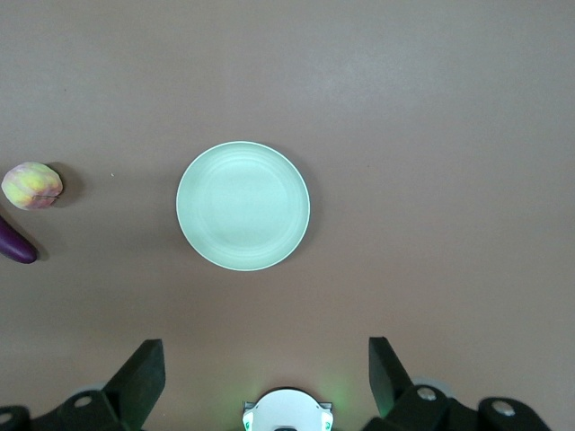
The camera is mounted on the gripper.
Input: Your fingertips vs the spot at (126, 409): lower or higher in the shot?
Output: In the shot, the fingertips appear higher than the spot at (126, 409).
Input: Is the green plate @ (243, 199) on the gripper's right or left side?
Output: In the photo, the green plate @ (243, 199) is found to the left of the gripper.
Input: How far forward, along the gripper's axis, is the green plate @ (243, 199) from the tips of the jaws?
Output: The approach depth from the fingertips to the green plate @ (243, 199) is about 44.3 centimeters.
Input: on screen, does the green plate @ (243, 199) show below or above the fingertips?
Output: The green plate @ (243, 199) appears above the fingertips in the photo.
